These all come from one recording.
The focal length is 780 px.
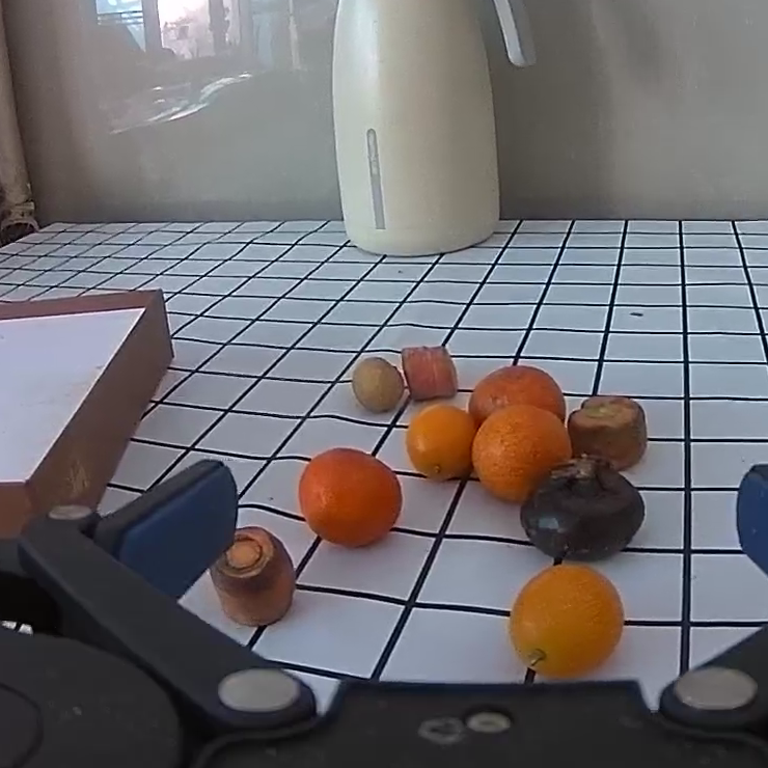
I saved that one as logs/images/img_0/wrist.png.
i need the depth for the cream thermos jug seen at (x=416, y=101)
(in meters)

about 0.590 m

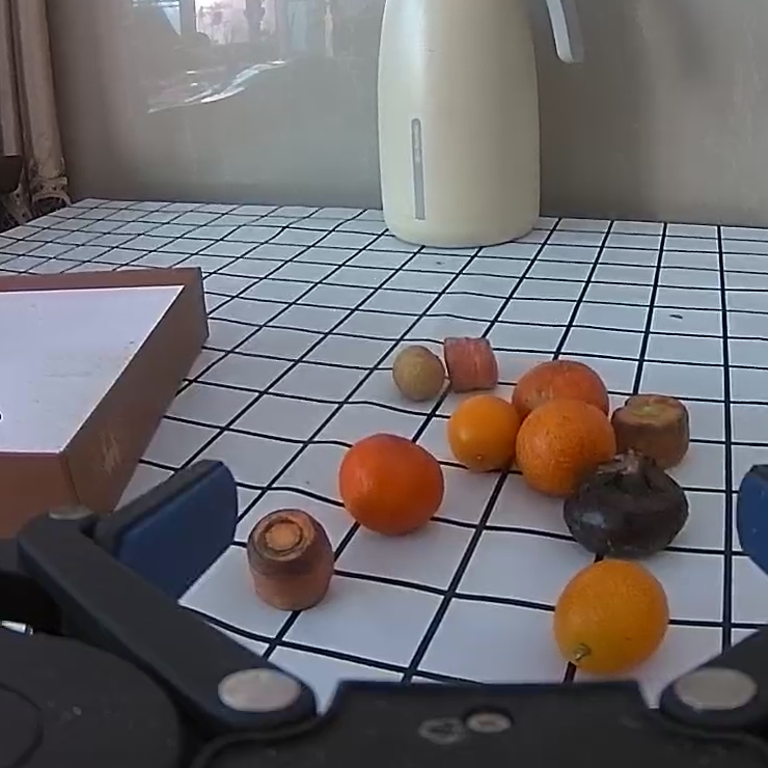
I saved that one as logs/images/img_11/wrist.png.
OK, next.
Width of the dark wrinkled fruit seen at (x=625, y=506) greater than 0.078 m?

no

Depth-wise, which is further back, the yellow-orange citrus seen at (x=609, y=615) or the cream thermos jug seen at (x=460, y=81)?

the cream thermos jug

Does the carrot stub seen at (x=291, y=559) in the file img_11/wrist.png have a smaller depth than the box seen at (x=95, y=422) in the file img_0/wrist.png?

yes

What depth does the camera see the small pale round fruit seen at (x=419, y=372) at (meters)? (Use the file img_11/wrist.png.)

about 0.386 m

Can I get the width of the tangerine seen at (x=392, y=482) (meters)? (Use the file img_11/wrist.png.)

about 0.041 m

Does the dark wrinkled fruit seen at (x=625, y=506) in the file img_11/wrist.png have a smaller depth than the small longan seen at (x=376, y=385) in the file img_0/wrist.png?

yes

